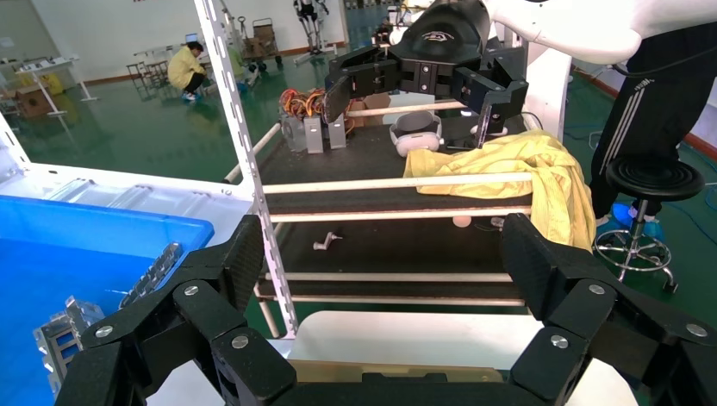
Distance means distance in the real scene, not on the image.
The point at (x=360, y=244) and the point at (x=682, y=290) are fifty-seven inches apart.
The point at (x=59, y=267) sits twenty inches from the camera.
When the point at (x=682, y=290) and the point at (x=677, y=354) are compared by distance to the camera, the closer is the point at (x=677, y=354).
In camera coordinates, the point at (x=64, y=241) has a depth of twenty-two inches.
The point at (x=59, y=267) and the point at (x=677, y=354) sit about twenty-six inches from each other.
